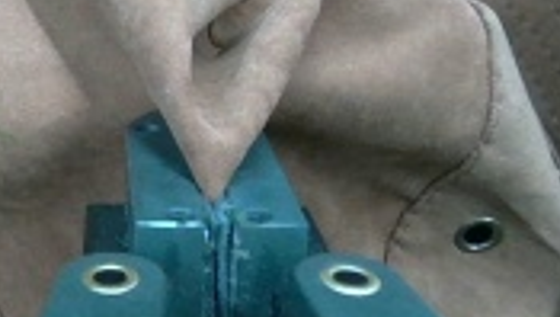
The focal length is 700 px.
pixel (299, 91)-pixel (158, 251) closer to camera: Pixel (158, 251)
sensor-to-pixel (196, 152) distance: 9.1 cm
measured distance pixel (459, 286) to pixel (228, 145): 5.6 cm
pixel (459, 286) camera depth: 12.8 cm
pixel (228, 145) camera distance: 9.2 cm
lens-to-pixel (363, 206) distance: 12.6 cm
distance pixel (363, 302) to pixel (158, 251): 2.4 cm
